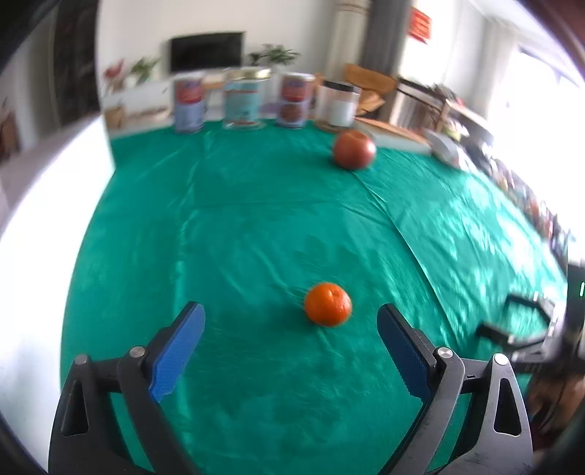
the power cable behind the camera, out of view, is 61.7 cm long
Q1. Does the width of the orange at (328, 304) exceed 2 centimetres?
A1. yes

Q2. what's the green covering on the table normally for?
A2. protecting or covering a table

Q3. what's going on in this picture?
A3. a gripper's two dark fingers reach over a table with a shiny green covering, with a small orange ball-like object between them, a reddish round object further back and some cans at the far end.

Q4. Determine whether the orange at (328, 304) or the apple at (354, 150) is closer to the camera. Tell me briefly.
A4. It looks like the orange is nearer.

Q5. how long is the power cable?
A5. 61.7 cm

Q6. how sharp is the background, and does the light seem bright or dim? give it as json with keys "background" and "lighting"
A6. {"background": "blurry", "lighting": "bright"}

